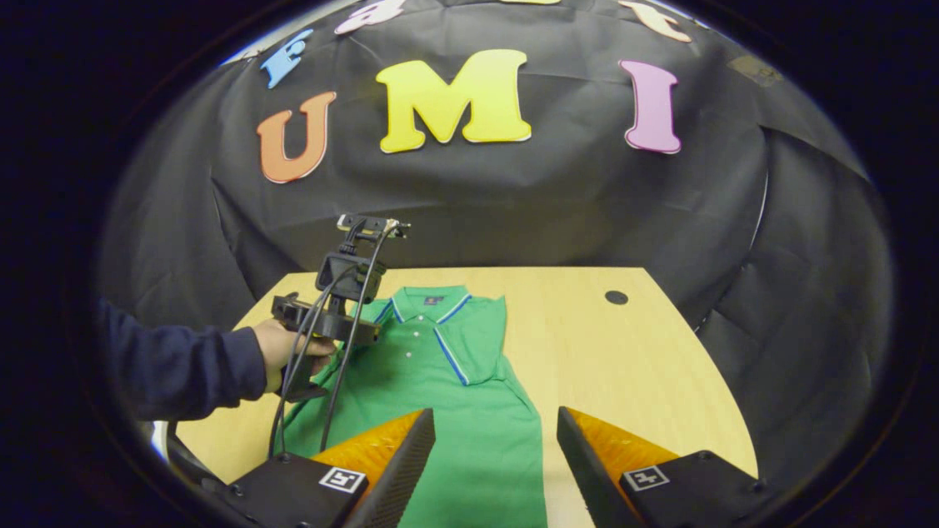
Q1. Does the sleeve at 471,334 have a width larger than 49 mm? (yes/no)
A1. Yes.

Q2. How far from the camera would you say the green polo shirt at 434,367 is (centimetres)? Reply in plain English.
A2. The distance between the lens and the green polo shirt at 434,367 is 41.3 cm.

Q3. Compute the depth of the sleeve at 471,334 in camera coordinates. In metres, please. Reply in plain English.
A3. The camera sees the sleeve at 471,334 at a depth of 0.479 m.

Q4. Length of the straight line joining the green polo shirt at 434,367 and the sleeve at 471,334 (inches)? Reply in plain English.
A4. Going straight from the green polo shirt at 434,367 to the sleeve at 471,334 covers 4.0 in.

